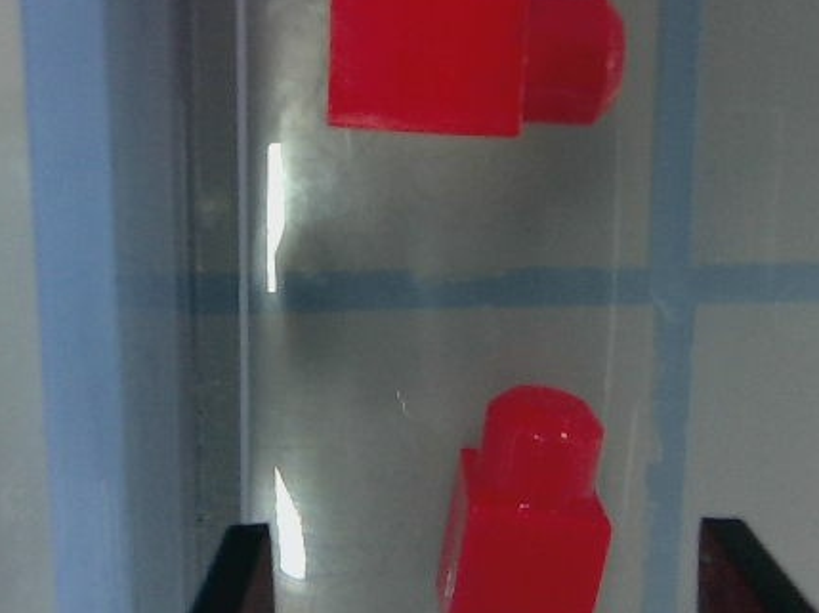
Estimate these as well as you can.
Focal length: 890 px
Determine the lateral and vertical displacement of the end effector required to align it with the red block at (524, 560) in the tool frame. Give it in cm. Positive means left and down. [-1.2, +1.8]
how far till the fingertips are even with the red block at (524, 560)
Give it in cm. 3.4
